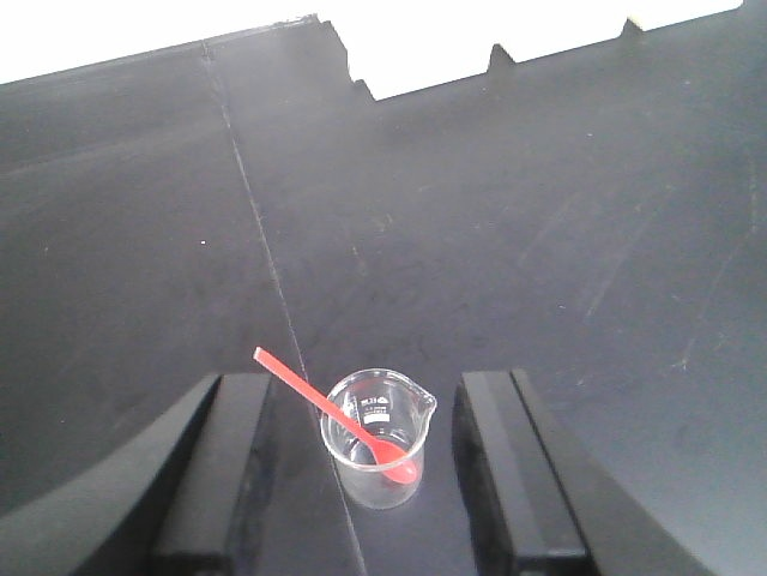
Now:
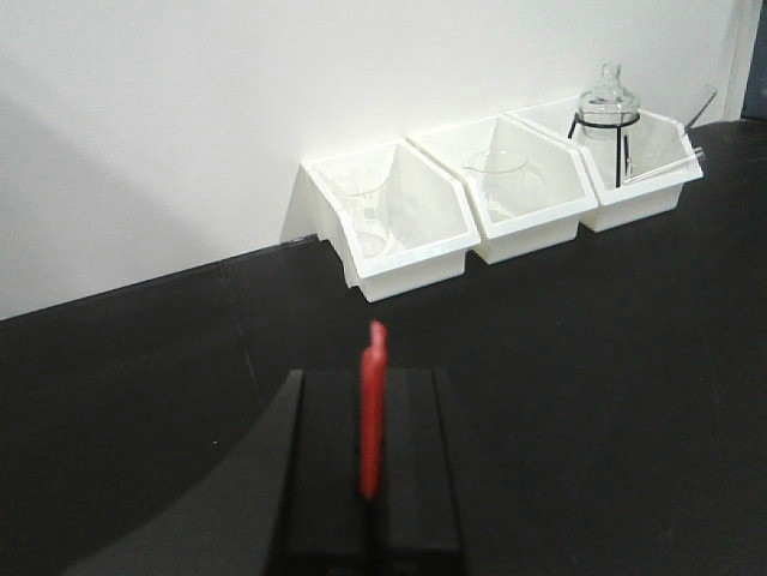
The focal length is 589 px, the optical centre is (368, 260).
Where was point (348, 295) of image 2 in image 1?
[352, 90]
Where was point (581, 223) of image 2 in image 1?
[629, 20]
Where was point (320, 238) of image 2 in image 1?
[321, 19]
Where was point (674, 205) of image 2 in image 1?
[738, 5]
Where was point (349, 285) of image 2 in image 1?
[353, 78]
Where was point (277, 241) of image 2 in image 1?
[270, 21]
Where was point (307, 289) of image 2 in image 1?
[304, 80]
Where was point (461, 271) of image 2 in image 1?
[484, 69]
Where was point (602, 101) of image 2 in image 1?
out of view
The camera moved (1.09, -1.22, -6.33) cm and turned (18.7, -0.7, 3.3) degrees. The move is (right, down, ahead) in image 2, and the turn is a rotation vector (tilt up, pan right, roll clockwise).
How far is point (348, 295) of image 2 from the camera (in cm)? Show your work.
Match in image 1: (352, 90)
Lens distortion: small
Without the rotation = (352, 90) rotated by (-18.7, 0.7, -3.3) degrees = (356, 288)
Parallax in x = 356 - 348 = 8 px, too small to triangulate
Estimated depth ≈ 72.3 cm
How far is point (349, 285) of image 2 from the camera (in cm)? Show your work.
Match in image 1: (353, 78)
Lens distortion: small
Without the rotation = (353, 78) rotated by (-18.7, 0.7, -3.3) degrees = (356, 277)
Parallax in y = 277 - 285 = -8 px, too small to triangulate
Estimated depth ≈ 73.2 cm
